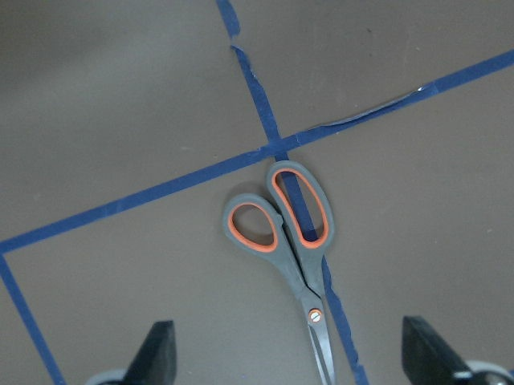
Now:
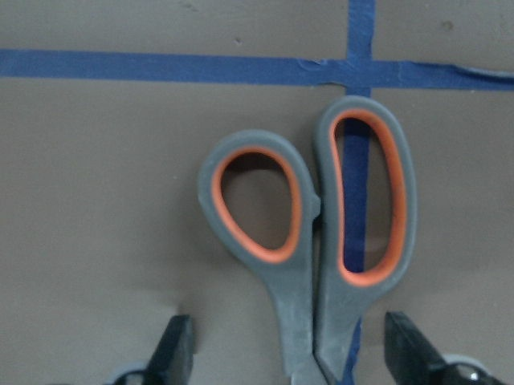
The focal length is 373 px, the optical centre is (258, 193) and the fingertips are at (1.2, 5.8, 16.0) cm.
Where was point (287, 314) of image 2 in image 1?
[285, 272]
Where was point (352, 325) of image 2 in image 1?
[319, 266]
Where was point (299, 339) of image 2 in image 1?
[296, 281]
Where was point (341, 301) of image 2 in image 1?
[308, 257]
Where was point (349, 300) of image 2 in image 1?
[312, 255]
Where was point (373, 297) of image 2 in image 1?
[323, 250]
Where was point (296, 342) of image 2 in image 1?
[296, 283]
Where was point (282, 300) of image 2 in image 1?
[280, 266]
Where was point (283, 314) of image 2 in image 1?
[284, 272]
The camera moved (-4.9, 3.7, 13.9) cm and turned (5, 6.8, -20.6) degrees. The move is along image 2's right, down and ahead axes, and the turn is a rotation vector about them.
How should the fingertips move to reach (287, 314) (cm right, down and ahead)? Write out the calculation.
Same point in image 1: (285, 272)
Lens distortion: small
With the camera's turn undone = (285, 272) rotated by (-5, -6.8, 20.6) degrees = (205, 303)
Parallax in x = 205 - 287 = -82 px
Pixels from centre = 205 - 258 = -53 px
Depth = (focal length × move right - pixels from centre × move ahead) / parallax = (373 × (-4.9) - (-53) × 13.9) / (-82) = (-1827.7 - (-736.7)) / (-82) = -1091 / (-82) = 13.3 cm
Right of the camera = (x - centre x) × depth / focal length = (287 - 258) × 13.3 / 373 = 1.0 cm
Down from the camera = (y - centre y) × depth / focal length = (314 - 193) × 13.3 / 373 = 4.3 cm
Offset = (right, down, depth) - fingertips = (1.0, 4.3, 13.3) - (1.2, 5.8, 16.0) = (-0.2, -1.5, -2.7) cm
Would the fingertips close on that exact spot? maybe
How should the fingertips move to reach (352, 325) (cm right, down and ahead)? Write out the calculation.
Same point in image 1: (319, 266)
Lens distortion: small
With the camera's turn undone = (319, 266) rotated by (-5, -6.8, 20.6) degrees = (240, 308)
Parallax in x = 240 - 352 = -112 px
Pixels from centre = 240 - 258 = -18 px
Depth = (focal length × move right - pixels from centre × move ahead) / parallax = (373 × (-4.9) - (-18) × 13.9) / (-112) = (-1827.7 - (-250.2)) / (-112) = -1577.5 / (-112) = 14.1 cm
Right of the camera = (x - centre x) × depth / focal length = (352 - 258) × 14.1 / 373 = 3.6 cm
Down from the camera = (y - centre y) × depth / focal length = (325 - 193) × 14.1 / 373 = 5.0 cm
Offset = (right, down, depth) - fingertips = (3.6, 5.0, 14.1) - (1.2, 5.8, 16.0) = (2.4, -0.8, -1.9) cm
Would the fingertips close on that exact spot? maybe
